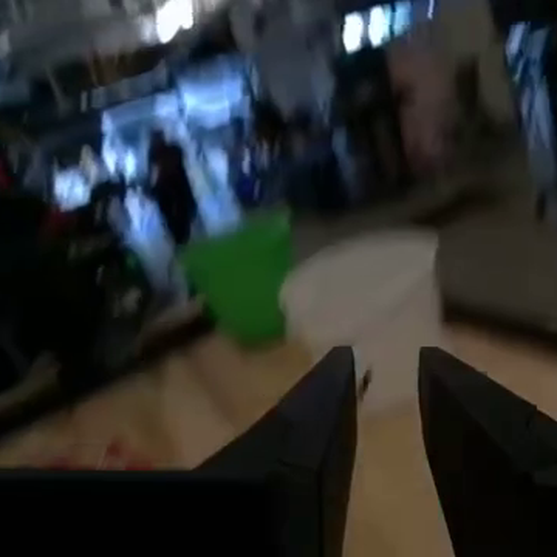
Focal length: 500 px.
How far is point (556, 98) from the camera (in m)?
3.170
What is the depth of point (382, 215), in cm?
437.9
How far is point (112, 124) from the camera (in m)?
4.244
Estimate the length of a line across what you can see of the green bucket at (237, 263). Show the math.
Actual size ≈ 15.9 cm
Opposite edges: (231, 232), (279, 338)
Apparent size = √((279 - 231)² + (338 - 232)²) = 116 px
